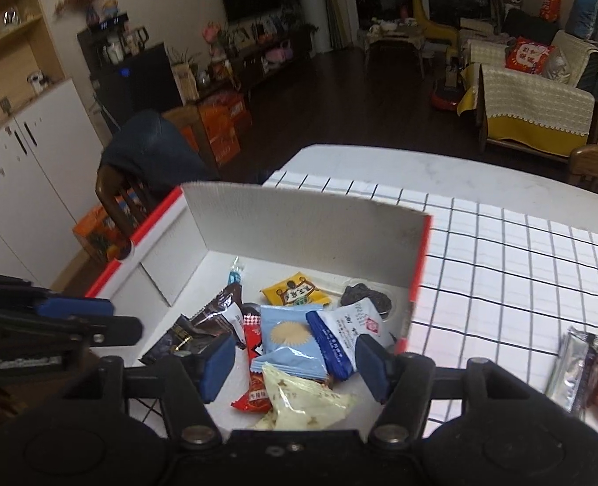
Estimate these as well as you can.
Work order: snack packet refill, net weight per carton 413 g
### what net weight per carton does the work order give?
413 g

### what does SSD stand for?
Solid-state drive

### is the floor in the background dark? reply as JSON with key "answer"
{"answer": "yes"}

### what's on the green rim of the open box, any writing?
The rim is red, not green; no writing visible on it.

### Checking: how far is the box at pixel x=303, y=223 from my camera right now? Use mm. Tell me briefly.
The box at pixel x=303, y=223 sits 341 mm from the camera.

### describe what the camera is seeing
A black gripper is over an open container of assorted wrapped packets on a table, with a living area in the background.

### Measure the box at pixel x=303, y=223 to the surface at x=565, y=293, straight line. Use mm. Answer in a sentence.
A string stretched from the box at pixel x=303, y=223 to the surface at x=565, y=293 would measure 329 mm.

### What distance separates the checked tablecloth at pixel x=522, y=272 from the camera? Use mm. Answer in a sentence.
In camera coordinates, the checked tablecloth at pixel x=522, y=272 has a depth of 329 mm.

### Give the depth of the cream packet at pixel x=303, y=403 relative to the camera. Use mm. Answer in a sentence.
Along the camera's viewing axis, the cream packet at pixel x=303, y=403 is 209 mm out.

